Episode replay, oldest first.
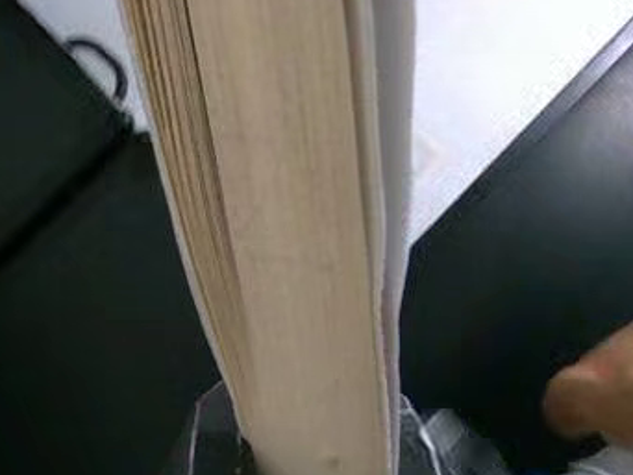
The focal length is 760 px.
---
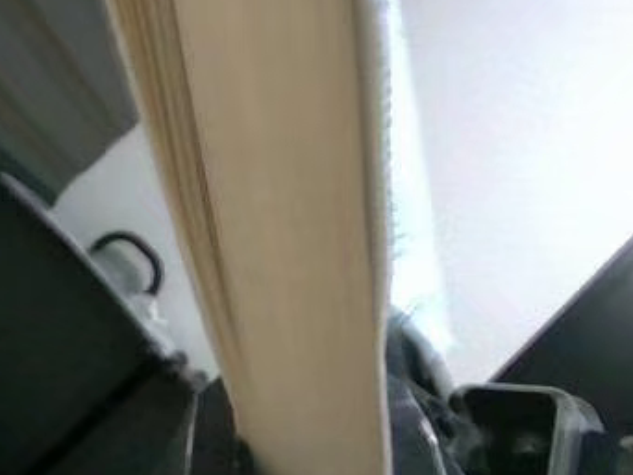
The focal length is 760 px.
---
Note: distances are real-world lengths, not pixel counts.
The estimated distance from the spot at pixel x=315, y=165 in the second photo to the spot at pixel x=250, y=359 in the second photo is 21 mm.
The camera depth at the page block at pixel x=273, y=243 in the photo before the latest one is 69 mm.
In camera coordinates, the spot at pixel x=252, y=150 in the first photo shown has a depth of 68 mm.
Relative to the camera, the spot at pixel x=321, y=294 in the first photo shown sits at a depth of 69 mm.
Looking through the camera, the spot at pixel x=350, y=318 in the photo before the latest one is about 69 mm away.
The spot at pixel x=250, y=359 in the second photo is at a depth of 74 mm.
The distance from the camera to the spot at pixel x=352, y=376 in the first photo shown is 70 mm.
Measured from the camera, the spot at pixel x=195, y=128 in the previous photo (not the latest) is 70 mm away.
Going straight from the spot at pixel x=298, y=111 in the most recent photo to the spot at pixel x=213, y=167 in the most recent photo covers 10 mm.
